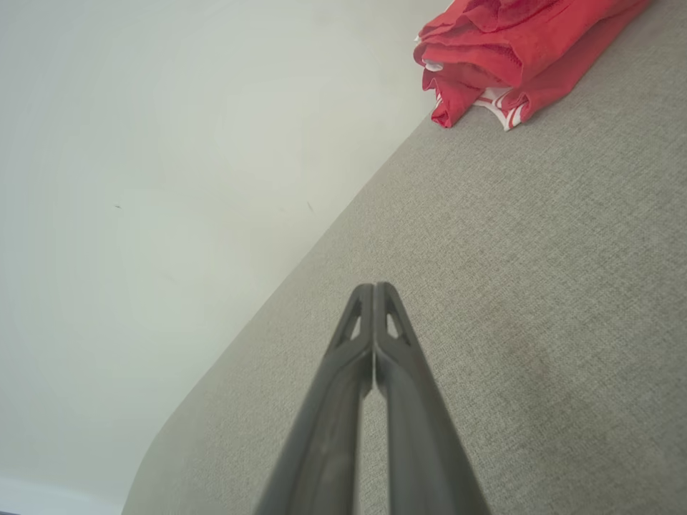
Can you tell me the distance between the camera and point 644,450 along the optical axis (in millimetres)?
99

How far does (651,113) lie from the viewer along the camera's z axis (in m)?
0.164

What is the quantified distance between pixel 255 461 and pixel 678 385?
0.931 ft

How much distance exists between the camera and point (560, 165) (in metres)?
0.193

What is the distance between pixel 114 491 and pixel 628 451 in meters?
1.302

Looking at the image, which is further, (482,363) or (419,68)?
(419,68)

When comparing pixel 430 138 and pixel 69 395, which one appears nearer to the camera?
pixel 430 138

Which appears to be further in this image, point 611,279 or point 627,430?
point 611,279

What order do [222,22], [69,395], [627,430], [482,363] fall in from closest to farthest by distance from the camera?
[627,430] < [482,363] < [222,22] < [69,395]

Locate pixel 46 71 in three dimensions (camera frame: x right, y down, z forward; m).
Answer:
(-0.408, -0.256, 0.534)

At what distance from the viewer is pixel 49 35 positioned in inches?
20.21

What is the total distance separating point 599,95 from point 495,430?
20.5 cm

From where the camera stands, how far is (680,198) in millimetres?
130

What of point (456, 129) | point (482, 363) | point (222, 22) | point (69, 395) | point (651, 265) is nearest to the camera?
point (651, 265)

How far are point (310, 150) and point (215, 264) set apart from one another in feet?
0.909

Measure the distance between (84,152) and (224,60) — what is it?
0.858 feet

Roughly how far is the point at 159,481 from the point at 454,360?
428 mm

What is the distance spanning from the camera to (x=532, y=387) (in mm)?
139

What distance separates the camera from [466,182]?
0.845ft

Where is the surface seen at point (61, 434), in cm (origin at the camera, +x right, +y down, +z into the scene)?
(-67.7, 42.5, 86.6)

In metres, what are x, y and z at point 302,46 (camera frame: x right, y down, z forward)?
(-0.057, -0.301, 0.533)

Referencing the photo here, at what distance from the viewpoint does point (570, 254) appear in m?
0.158

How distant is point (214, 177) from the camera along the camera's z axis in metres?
0.614
